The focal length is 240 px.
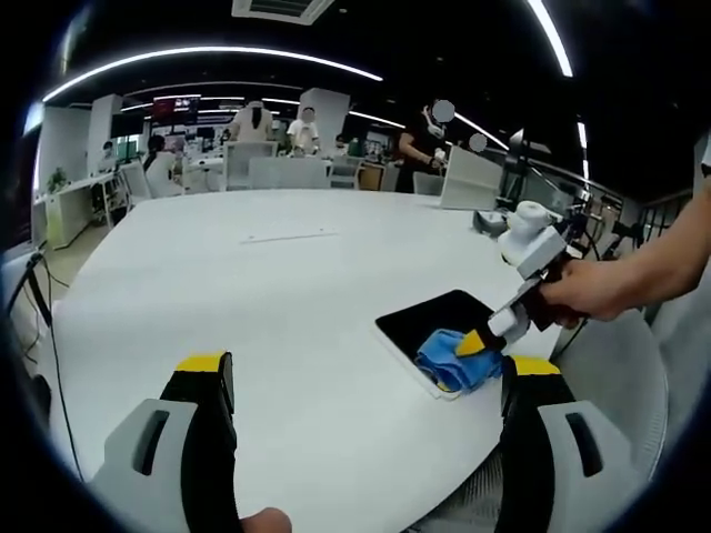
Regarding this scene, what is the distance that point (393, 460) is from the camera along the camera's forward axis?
0.158 metres

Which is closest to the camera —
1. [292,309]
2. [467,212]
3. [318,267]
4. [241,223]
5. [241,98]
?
[292,309]

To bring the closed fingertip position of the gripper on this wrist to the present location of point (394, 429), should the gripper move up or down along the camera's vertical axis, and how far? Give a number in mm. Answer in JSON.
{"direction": "down", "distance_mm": 116}

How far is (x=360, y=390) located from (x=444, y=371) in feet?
0.340

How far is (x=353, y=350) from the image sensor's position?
0.285 meters

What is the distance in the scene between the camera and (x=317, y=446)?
162mm

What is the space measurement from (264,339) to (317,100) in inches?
214.63

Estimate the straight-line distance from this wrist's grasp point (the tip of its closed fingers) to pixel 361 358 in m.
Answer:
0.165

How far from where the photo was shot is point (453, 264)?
585 millimetres

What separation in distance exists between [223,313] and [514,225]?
1.299 feet

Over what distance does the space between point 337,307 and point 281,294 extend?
9.4cm

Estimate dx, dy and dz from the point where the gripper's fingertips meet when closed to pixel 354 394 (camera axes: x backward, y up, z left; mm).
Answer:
(-101, -93, 8)

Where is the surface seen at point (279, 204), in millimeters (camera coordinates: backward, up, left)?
(-869, 223, 336)

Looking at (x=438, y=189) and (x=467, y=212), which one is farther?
(x=438, y=189)

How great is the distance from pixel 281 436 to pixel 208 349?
0.482 ft

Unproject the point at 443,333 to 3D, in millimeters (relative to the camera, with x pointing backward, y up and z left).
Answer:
(-286, -94, -104)

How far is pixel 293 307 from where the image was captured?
34.3cm

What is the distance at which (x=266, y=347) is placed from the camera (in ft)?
0.859

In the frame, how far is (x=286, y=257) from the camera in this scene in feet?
1.593

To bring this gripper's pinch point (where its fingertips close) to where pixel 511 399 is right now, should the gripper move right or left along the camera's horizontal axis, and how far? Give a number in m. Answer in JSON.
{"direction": "right", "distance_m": 0.062}

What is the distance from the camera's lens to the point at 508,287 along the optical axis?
0.515 m

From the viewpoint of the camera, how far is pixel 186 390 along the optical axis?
0.062 meters

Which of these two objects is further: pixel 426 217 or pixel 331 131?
pixel 331 131

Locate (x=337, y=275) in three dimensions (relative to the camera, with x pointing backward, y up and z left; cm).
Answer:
(-44.8, -2.8, 5.2)

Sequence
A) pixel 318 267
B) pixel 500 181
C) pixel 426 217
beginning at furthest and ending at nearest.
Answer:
1. pixel 500 181
2. pixel 426 217
3. pixel 318 267

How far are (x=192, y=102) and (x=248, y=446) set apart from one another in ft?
9.616

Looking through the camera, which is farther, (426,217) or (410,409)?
(426,217)
